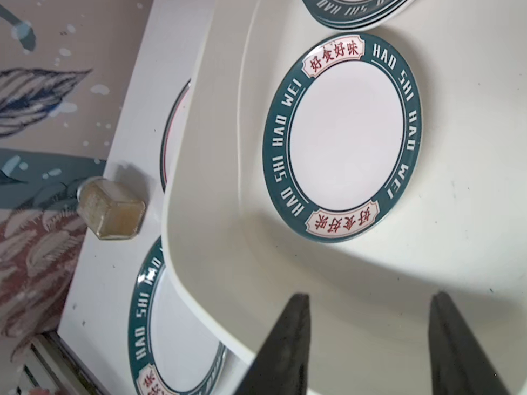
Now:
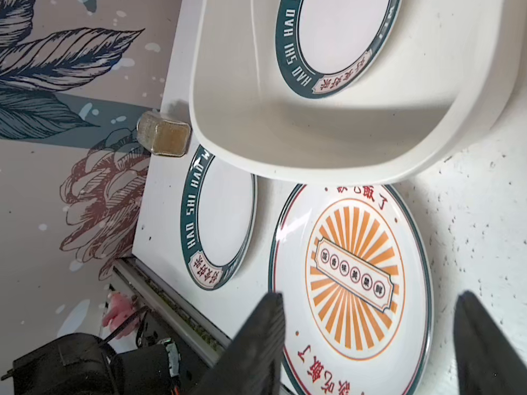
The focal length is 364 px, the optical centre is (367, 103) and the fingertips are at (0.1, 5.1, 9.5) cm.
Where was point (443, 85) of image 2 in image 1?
[457, 265]
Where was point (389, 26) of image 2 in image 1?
[402, 186]
